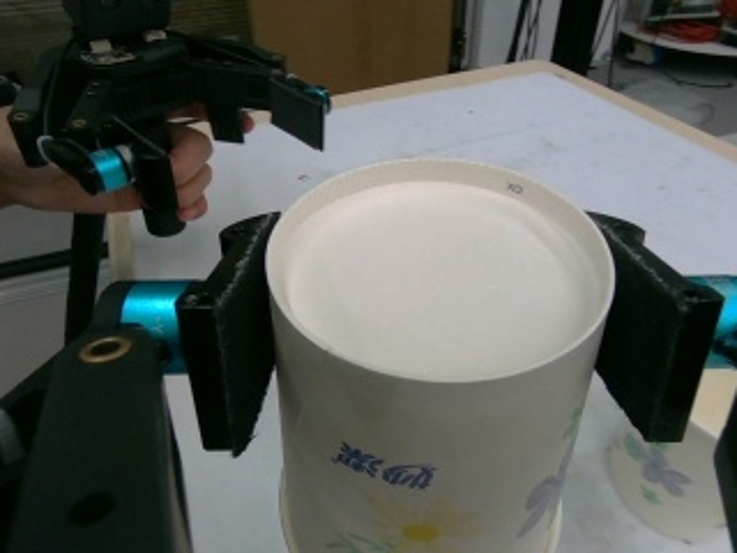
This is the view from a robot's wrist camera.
<question>Would the spot at (664, 512) be farther from the viewpoint than the spot at (542, 169)? (Y/N)</question>
<answer>N</answer>
<question>Which is nearer to us in this shot, the spot at (719, 35) or the spot at (374, 97)?</question>
<answer>spot at (374, 97)</answer>
<question>How far would I have to move to get from the spot at (470, 132) to the spot at (719, 35) in a straight line in cm? Leave out the unit.</question>
<answer>256.3</answer>
<question>How far away does the spot at (166, 40) sit from the point where this was shot in cm? Leave out the unit.</question>
<answer>24.6</answer>
<question>What is the depth value of the spot at (279, 47) in cm? Leave out the unit.</question>
<answer>166.2</answer>
<question>Give me the range from the camera to the spot at (470, 132). Give it in cm. Leave out the unit.</question>
<answer>49.6</answer>
<question>Tell me how far it is between the spot at (166, 40) and the spot at (374, 97). Give it in cm. Leave out the unit.</question>
<answer>36.1</answer>
<question>Estimate the real-world distance between the spot at (664, 512) and the spot at (542, 169). Give it in cm. Leave out the unit.</question>
<answer>30.9</answer>
